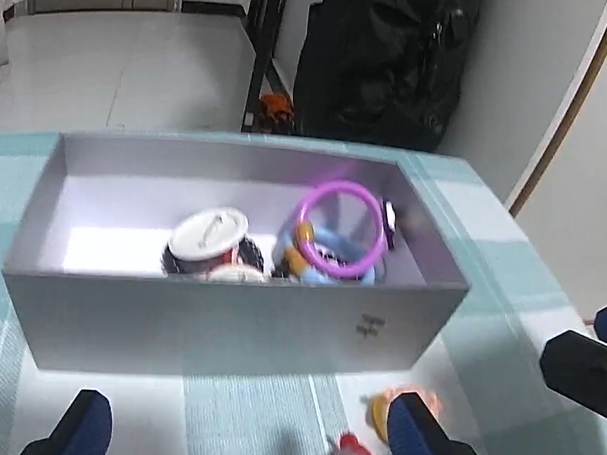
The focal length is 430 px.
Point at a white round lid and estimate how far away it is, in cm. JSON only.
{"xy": [214, 231], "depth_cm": 21.9}
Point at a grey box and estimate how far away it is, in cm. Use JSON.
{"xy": [93, 297], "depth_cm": 14.2}
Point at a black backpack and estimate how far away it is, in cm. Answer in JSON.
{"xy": [390, 28], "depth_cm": 40.7}
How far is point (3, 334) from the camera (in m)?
0.180
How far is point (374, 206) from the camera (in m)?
0.216
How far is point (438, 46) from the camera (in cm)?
39.9
